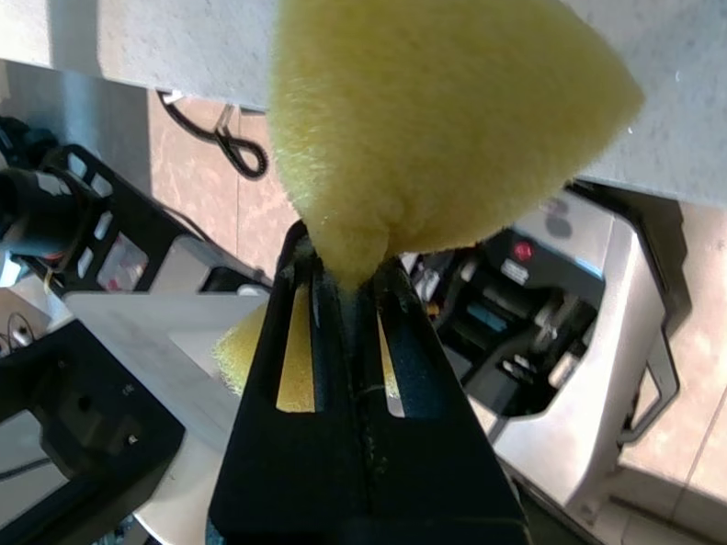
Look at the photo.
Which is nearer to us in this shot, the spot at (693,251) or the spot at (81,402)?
The spot at (81,402).
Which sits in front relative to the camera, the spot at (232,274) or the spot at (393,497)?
The spot at (393,497).
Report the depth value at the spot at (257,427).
3.3 inches.
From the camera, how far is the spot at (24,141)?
82.7 inches.
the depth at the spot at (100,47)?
21.2 inches.
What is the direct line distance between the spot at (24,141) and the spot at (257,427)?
96.0 inches.
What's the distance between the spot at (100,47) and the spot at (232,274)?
10.0 inches.
